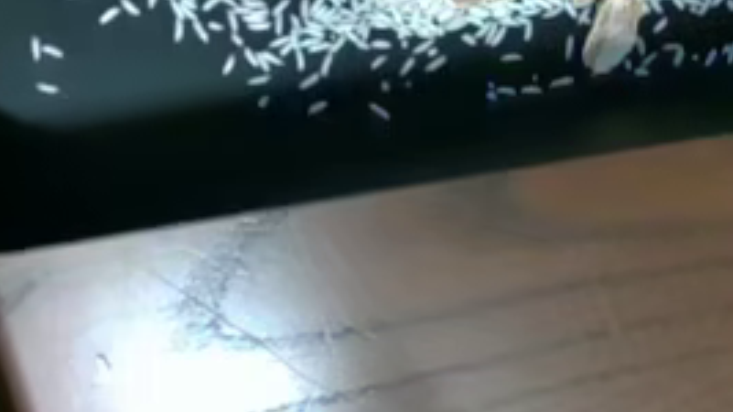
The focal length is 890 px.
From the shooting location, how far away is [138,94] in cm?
26.0

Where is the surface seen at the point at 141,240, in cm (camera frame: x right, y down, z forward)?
(-6.9, 1.0, 27.6)

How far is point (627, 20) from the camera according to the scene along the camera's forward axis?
0.27 m

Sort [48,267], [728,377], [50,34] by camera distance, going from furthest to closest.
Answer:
1. [728,377]
2. [48,267]
3. [50,34]

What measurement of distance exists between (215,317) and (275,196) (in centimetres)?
5.9

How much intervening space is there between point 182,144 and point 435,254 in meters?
0.09

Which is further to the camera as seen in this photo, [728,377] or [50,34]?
[728,377]

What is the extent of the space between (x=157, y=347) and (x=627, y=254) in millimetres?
156

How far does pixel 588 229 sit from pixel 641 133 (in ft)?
0.14

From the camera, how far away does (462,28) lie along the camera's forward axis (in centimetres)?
26.2

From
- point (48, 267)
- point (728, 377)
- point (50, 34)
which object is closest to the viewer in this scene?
point (50, 34)

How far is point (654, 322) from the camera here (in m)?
0.30

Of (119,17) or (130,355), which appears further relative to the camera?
(130,355)

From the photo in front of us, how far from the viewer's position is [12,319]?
0.915ft

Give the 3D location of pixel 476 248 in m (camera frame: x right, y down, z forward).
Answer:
(0.035, 0.014, 0.288)

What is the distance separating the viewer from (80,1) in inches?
9.82

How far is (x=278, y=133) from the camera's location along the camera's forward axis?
26.7cm

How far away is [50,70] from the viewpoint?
255mm

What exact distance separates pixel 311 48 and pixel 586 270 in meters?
0.12

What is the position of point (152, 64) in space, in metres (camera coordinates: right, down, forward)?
(-0.062, -0.041, 0.257)

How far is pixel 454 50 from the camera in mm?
264

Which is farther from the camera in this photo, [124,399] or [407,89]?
[124,399]

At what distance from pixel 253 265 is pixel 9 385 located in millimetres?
88
